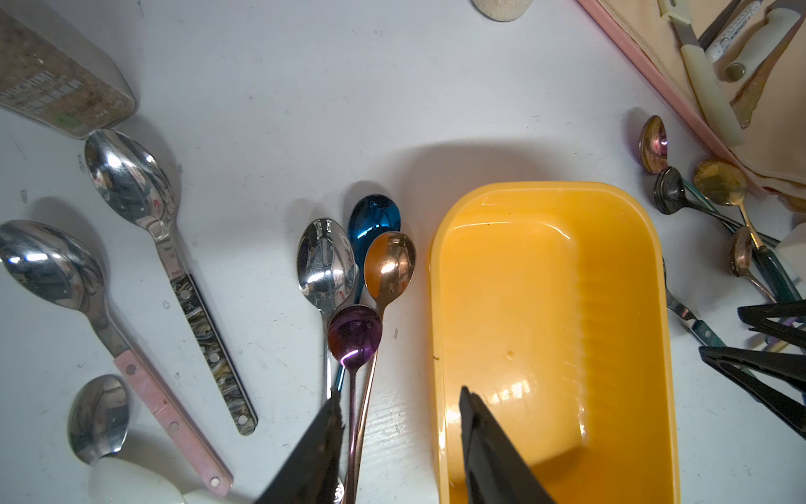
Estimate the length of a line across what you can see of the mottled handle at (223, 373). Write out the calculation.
True size: about 11.5 cm
Edges: (179, 276), (251, 432)
Apparent size = sqrt((251 - 179)^2 + (432 - 276)^2) = 172 px
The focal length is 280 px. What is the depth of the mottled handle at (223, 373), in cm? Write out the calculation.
Distance = focal length * true size / apparent size = 280 * 11.5 / 172 = 18.7 cm
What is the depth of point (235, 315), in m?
0.211
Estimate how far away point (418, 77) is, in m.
0.240
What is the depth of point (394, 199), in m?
0.233
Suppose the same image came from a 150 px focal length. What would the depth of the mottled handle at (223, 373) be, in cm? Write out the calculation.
Distance = focal length * true size / apparent size = 150 * 11.5 / 172 = 10.0 cm
